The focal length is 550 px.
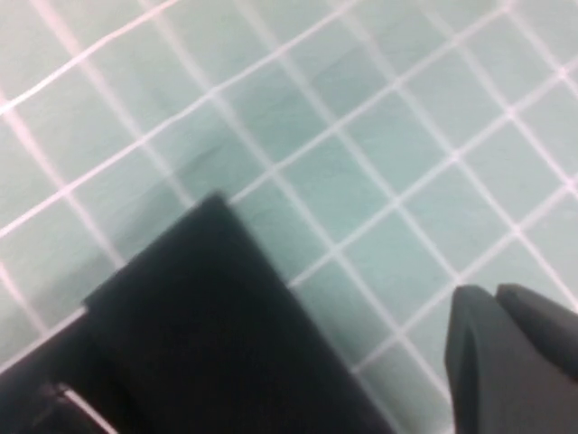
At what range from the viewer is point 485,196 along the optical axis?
0.966 ft

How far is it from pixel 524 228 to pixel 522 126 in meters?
0.059

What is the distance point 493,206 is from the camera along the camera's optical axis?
0.294 metres

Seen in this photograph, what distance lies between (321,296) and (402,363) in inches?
1.99

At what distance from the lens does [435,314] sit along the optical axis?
0.275 metres

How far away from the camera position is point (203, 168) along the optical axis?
0.277 meters

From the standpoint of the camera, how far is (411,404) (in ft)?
0.864

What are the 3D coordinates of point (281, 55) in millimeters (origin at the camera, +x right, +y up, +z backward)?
(-3, 94, -298)

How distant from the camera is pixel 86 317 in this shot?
0.220 metres

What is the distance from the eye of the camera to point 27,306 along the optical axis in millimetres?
250

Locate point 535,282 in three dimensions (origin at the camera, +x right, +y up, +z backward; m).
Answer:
(0.128, -0.028, -0.286)

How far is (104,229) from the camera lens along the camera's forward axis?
26.3 cm

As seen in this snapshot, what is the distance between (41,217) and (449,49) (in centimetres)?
23.5

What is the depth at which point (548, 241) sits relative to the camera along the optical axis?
293 millimetres

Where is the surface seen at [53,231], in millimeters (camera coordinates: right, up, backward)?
(-110, -1, -260)

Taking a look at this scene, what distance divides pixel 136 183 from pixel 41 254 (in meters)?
0.054

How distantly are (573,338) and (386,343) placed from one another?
18.3 cm

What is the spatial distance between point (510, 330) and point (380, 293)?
18.3cm
